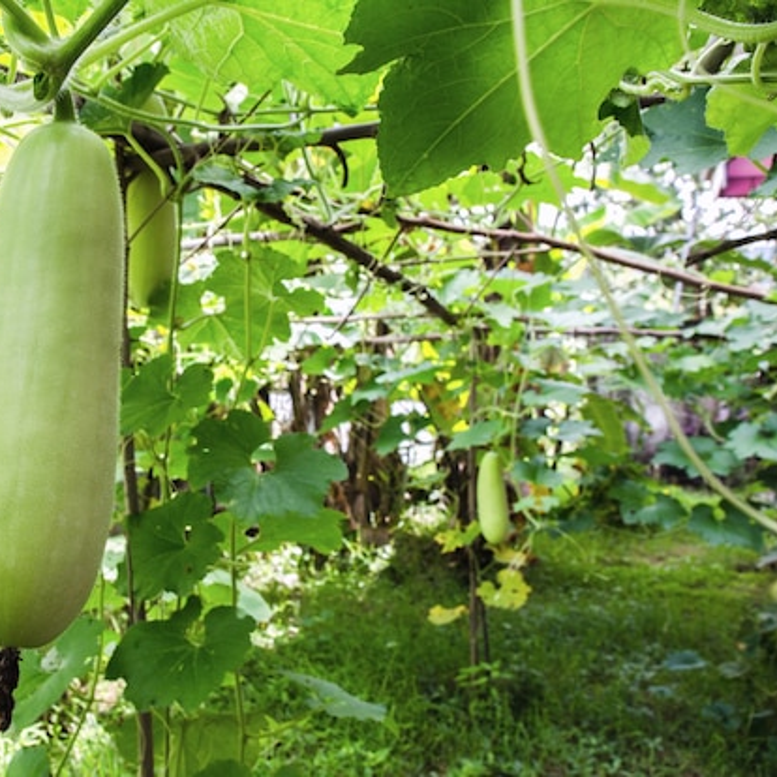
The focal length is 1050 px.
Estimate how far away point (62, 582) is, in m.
0.793
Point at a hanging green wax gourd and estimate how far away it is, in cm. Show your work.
Pixel: (40, 398)
Edge pixels: (10, 646), (70, 121)
Apparent size = sqrt((70 - 10)^2 + (646 - 121)^2) = 528 px
True size ≈ 39.9 cm
Depth = focal length * true size / apparent size = 1050 * 39.9 / 528 = 79.3 cm
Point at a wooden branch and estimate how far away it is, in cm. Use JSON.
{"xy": [597, 254], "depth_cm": 207.3}
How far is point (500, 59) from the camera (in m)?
0.926
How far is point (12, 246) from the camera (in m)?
0.821
